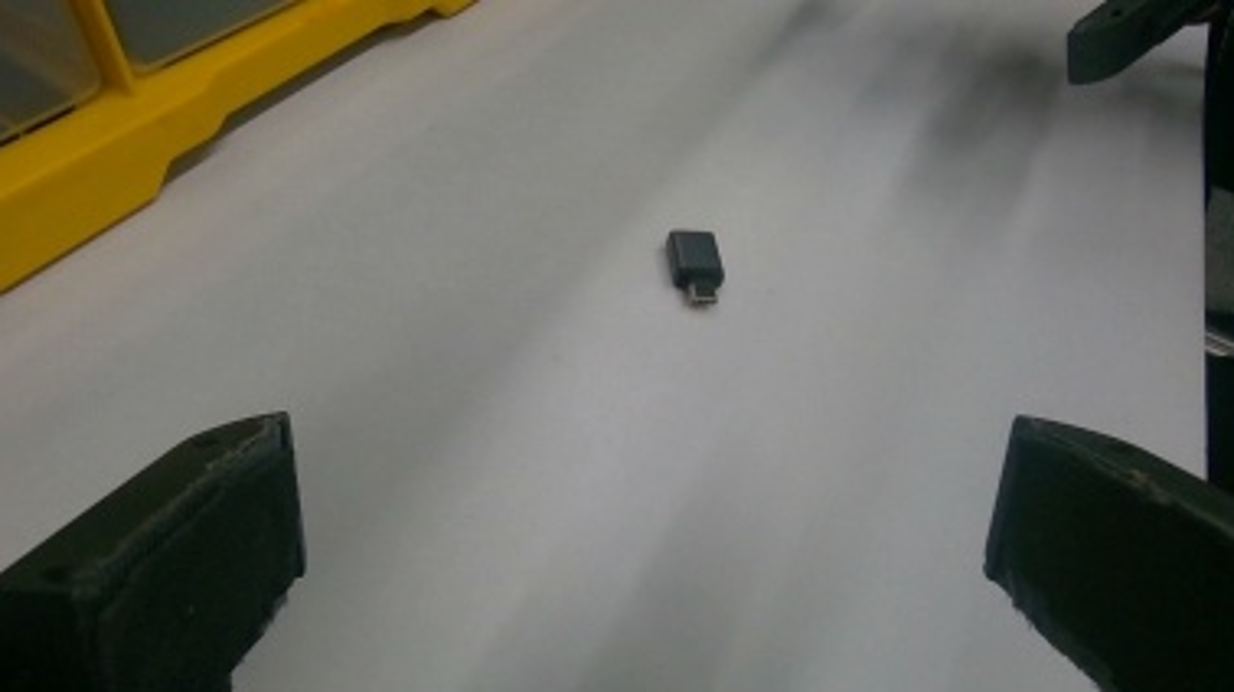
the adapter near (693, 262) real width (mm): 16
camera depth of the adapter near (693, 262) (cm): 21.2
